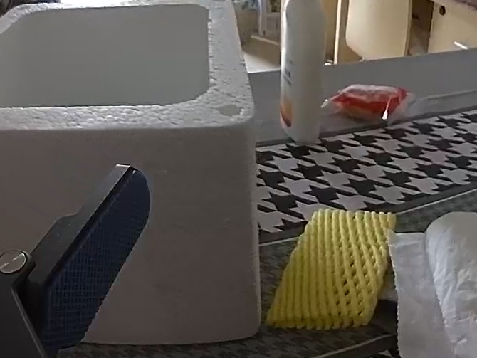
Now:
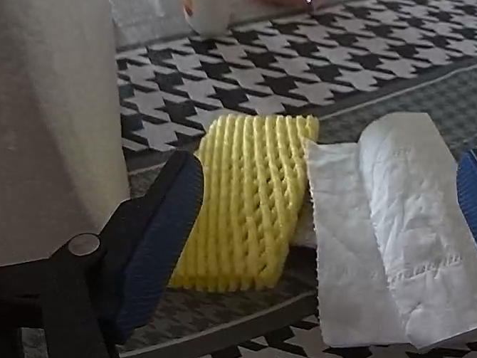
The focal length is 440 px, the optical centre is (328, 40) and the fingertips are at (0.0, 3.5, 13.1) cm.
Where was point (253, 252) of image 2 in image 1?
[354, 302]
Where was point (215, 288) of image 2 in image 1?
[322, 327]
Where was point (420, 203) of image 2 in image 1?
[468, 273]
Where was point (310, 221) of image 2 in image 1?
[392, 284]
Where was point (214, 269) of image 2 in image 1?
[325, 312]
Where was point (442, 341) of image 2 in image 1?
out of view
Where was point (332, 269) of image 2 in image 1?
[407, 313]
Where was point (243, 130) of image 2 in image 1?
[339, 220]
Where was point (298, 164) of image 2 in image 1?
[382, 246]
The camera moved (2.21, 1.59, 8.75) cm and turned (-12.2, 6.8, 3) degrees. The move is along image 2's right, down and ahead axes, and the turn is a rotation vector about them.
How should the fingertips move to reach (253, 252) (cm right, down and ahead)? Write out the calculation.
In image 1: (354, 302)
Lens distortion: too large to triangulate
Depth ≈ 15.2 cm
Right of the camera ≈ -2.9 cm
Down from the camera ≈ 8.1 cm
Offset = (right, down, depth) - fingertips = (-2.9, 8.1, 15.2) - (0.0, 3.5, 13.1) = (-2.9, 4.6, 2.1) cm
Between the fingers? no
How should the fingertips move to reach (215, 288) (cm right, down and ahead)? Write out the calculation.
In image 1: (322, 327)
Lens distortion: too large to triangulate
Depth ≈ 15.1 cm
Right of the camera ≈ -4.5 cm
Down from the camera ≈ 9.9 cm
Offset = (right, down, depth) - fingertips = (-4.5, 9.9, 15.1) - (0.0, 3.5, 13.1) = (-4.5, 6.4, 2.0) cm
Between the fingers? no
